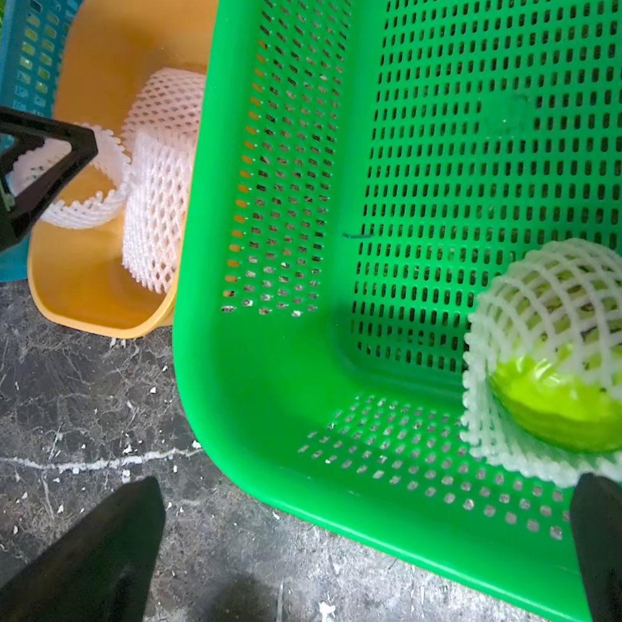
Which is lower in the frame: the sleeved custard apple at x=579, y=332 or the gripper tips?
The gripper tips
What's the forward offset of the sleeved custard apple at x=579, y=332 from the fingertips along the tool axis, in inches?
2.2 inches
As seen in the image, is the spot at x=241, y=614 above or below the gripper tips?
Below
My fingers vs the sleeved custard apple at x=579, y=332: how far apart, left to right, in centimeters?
Right 7.2 centimeters
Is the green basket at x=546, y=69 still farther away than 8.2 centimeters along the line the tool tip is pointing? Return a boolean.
True
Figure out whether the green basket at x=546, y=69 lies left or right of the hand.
Right
